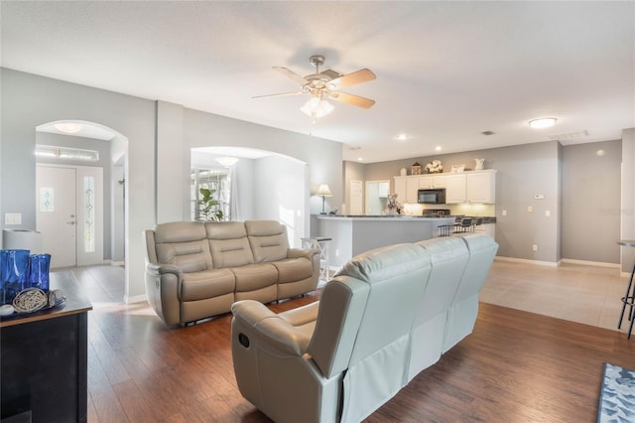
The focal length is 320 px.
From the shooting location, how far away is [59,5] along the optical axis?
2.26 m

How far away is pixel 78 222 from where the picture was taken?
6602mm

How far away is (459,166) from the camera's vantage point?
25.9ft

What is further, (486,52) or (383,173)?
(383,173)

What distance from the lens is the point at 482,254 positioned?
101 inches

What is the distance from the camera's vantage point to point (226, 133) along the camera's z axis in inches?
203

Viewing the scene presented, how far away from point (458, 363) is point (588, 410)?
2.67ft

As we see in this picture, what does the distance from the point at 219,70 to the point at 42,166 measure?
5.26 meters

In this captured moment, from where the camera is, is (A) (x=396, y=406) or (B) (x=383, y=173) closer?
(A) (x=396, y=406)

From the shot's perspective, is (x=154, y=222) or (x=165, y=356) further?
(x=154, y=222)

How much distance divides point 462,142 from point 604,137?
8.68 ft

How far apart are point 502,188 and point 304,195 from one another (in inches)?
186

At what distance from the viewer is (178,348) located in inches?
113

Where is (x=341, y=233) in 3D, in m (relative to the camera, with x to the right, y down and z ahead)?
(0.47, 0.43, 6.09)

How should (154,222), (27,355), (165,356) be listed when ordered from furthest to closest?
1. (154,222)
2. (165,356)
3. (27,355)

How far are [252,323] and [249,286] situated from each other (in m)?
2.03

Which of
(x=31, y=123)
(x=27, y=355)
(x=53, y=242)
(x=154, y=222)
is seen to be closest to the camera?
(x=27, y=355)

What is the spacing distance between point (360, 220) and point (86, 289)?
452 centimetres

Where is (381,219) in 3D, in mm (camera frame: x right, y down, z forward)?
(1207, 159, 5953)

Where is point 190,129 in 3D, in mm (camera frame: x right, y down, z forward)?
(-1910, -1236, 4766)

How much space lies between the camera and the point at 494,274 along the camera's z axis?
19.5 ft

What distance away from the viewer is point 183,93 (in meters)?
4.06

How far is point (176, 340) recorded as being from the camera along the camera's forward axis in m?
3.05
